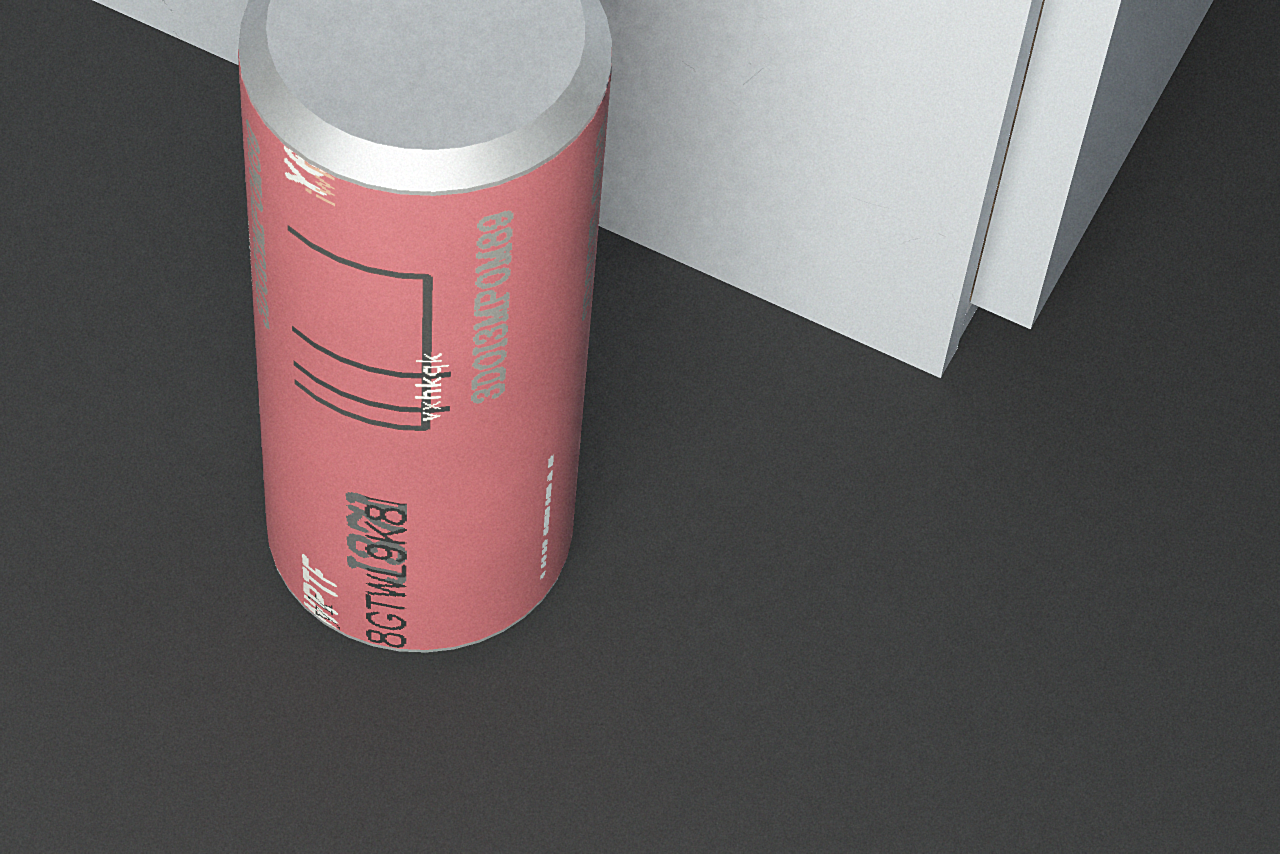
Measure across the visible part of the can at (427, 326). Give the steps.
Actual size ~ 5.1 cm
Edges: (254, 326), (589, 326)
Apparent size = 589 - 254 = 335 px
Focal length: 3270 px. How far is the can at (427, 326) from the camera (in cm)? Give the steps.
Depth = focal length * actual size / apparent size = 3270 * 5.1 / 335 = 49.8 cm
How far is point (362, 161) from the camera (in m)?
0.449
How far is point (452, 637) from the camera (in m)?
0.550
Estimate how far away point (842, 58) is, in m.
0.543
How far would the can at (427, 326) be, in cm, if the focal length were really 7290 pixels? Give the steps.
Depth = focal length * actual size / apparent size = 7290 * 5.1 / 335 = 111.0 cm
